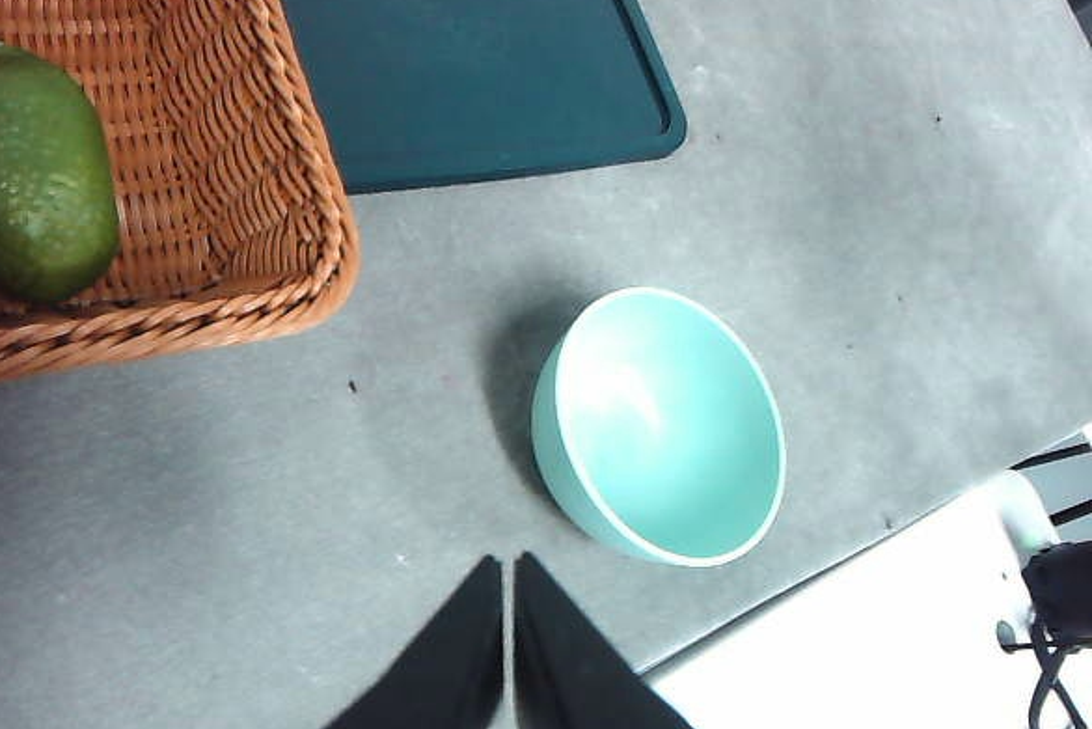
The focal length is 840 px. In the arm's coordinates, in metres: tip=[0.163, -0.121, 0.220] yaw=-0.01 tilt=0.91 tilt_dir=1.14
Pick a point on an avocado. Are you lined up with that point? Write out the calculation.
Avocado: at (17, 170)
Spot straight below the gripper: (234, 698)
Gap right in the image ~ -0.093 m
Gap up in the image ~ 0.134 m
Image right, in the arm's axes = (cos(yaw), sin(yaw)) = (cos(-0.01), sin(-0.01)) = (1.000, -0.010)
Image up, in the arm's axes = (-sin(yaw), cos(yaw)) = (0.010, 1.000)
Move = gap right * image right + gap up * image up = -0.093 * (1.000, -0.010) + 0.134 * (0.010, 1.000) = (-0.092, 0.135) m
Goal = tip + move = (0.163, -0.121) + (-0.092, 0.135) = (0.071, 0.014) m
Length of the move = sqrt((-0.092)**2 + 0.135**2) = 0.163 m
Lined up (within 0.02 m)? 0.163 >= 0.02, so no
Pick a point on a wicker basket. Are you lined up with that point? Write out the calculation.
Wicker basket: at (254, 151)
Spot straight below the gripper: (234, 698)
Gap right in the image ~ -0.028 m, after correcting for the viewing angle (in raw pixels, the point is right of the landing spot)
Gap up in the image ~ 0.185 m
Image right, in the arm's axes = (cos(yaw), sin(yaw)) = (cos(-0.01), sin(-0.01)) = (1.000, -0.010)
Image up, in the arm's axes = (-sin(yaw), cos(yaw)) = (0.010, 1.000)
Move = gap right * image right + gap up * image up = -0.028 * (1.000, -0.010) + 0.185 * (0.010, 1.000) = (-0.026, 0.185) m
Goal = tip + move = (0.163, -0.121) + (-0.026, 0.185) = (0.137, 0.064) m
Length of the move = sqrt((-0.026)**2 + 0.185**2) = 0.187 m
Lined up (within 0.02 m)? 0.187 >= 0.02, so no
